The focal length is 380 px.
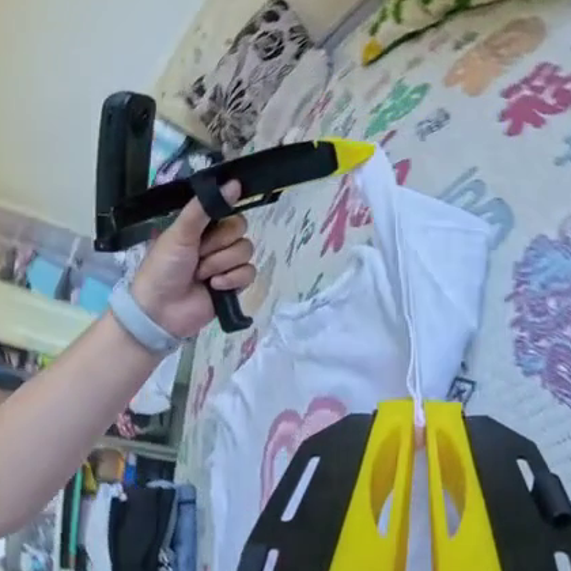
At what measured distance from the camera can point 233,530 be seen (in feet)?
1.817

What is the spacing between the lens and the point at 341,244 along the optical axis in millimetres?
570

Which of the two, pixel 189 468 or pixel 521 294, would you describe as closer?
pixel 521 294

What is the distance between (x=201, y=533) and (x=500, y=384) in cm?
71.0

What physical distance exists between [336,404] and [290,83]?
50.59 inches

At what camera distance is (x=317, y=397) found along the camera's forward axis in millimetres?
457

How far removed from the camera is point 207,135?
1971mm

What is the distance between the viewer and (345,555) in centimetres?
6.0

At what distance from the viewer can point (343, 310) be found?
1.569ft

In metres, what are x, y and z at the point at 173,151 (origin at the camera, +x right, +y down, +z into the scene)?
(-0.586, -0.687, 1.990)

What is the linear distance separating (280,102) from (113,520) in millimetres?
1329

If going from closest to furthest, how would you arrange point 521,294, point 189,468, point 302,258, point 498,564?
point 498,564
point 521,294
point 302,258
point 189,468

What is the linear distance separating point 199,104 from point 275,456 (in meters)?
1.606

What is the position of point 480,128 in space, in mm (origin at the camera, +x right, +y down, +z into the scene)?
(209, -200, 413)

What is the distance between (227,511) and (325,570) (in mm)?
639

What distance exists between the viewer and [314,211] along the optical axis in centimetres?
73.6

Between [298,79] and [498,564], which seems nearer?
[498,564]

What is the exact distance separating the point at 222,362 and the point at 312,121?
0.703 meters

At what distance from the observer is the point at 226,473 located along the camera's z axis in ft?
2.147

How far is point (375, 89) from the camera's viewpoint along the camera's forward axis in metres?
0.796

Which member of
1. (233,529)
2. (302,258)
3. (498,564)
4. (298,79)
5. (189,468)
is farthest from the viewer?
(298,79)

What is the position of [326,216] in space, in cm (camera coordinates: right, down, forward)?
(6.6, -11.7, 67.1)

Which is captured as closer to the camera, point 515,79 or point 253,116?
point 515,79
